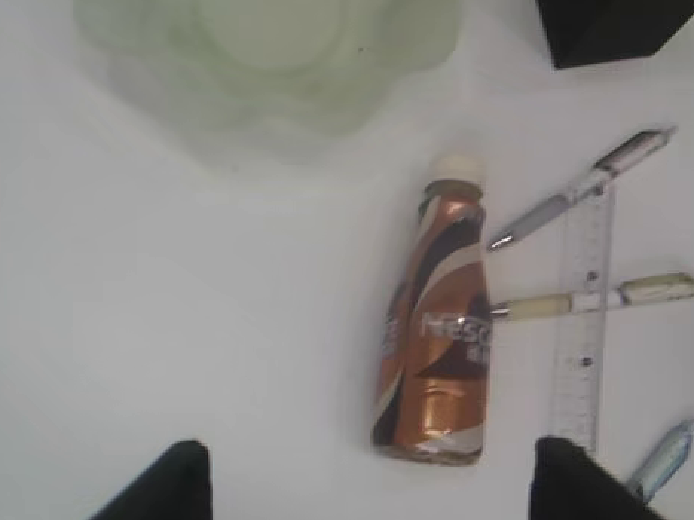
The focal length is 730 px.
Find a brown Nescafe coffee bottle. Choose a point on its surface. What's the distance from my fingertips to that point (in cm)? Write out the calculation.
Where the fingertips would meet: pixel (373, 492), depth ≈ 12.0 cm
Brown Nescafe coffee bottle: pixel (436, 349), depth ≈ 35.5 cm
Forward = object depth − fingertip depth = 35.5 − 12.0 = 23.5 cm
Right of the fingertips ≈ 3.5 cm
Down from the fingertips ≈ -0.8 cm
Distance = √(forward² + right² + down²) = √(23.5² + 3.5² + (-0.8)²) = 23.8 cm
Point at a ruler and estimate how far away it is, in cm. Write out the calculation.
Pixel: (587, 231)
Edge pixels: (562, 316), (605, 319)
Span in pixels = √((605 − 562)² + (319 − 316)²) = 43 px
True span ≈ 2.6 cm
Depth = focal length × true span / span in pixels = 730 × 2.6 / 43 = 44.1 cm
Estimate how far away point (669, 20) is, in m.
0.431
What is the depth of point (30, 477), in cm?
36.5
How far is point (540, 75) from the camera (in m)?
0.462
